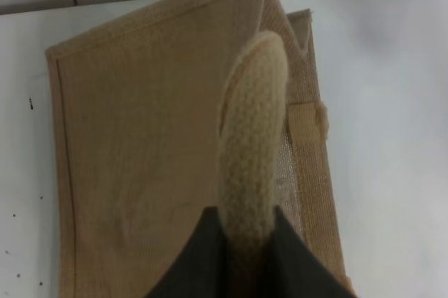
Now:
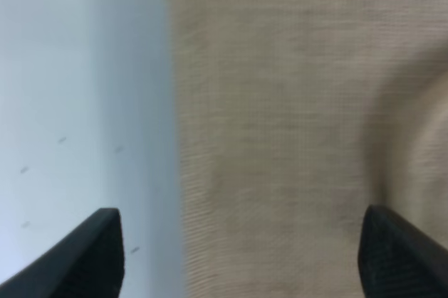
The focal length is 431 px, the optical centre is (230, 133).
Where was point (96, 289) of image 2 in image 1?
on the gripper
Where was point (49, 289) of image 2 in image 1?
on the gripper
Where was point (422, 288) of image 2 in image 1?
on the gripper
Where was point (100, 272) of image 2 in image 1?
on the gripper
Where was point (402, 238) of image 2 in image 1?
on the gripper
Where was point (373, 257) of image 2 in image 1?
on the gripper
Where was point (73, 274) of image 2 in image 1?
on the gripper
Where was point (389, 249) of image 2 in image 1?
on the gripper
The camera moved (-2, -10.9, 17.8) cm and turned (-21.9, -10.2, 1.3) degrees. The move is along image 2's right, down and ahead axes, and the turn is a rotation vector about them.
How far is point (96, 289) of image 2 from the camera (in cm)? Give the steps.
In image 1: it moves with the camera, so can't triangulate
Depth ≈ 10.3 cm
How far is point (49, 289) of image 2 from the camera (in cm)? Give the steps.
In image 1: it moves with the camera, so can't triangulate
Depth ≈ 8.1 cm
